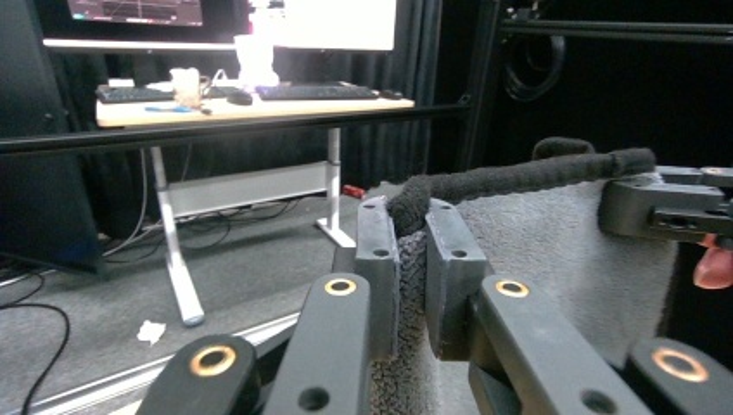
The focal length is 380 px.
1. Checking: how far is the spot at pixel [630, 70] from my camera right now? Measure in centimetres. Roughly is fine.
It's about 104 cm away.
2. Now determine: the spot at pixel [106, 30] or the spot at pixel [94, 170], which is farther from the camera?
That would be the spot at pixel [94, 170].
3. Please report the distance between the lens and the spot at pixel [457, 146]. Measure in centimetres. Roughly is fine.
147 cm, roughly.
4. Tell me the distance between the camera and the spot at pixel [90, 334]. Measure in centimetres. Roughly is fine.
Around 125 cm.
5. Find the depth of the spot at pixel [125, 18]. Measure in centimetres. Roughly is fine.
The depth is 118 cm.
